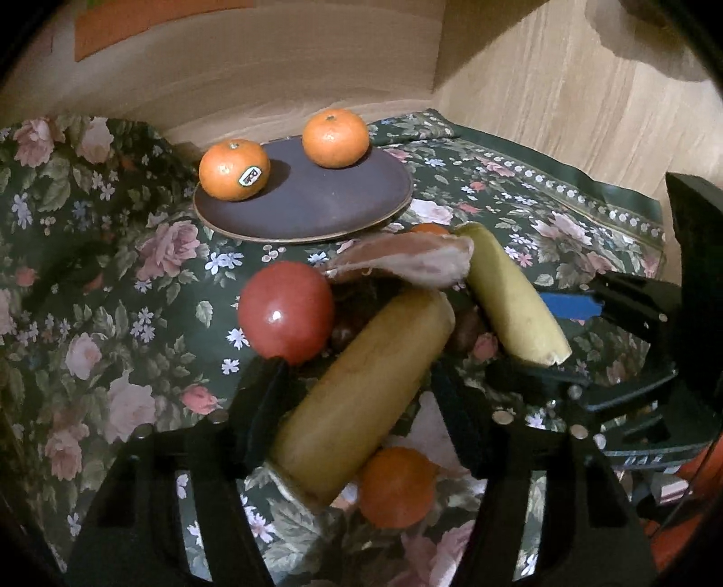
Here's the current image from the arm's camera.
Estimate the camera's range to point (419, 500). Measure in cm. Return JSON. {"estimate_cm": 7.6}
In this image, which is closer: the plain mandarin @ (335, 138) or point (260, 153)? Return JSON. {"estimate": "point (260, 153)"}
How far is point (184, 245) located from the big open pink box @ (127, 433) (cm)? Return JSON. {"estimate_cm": null}
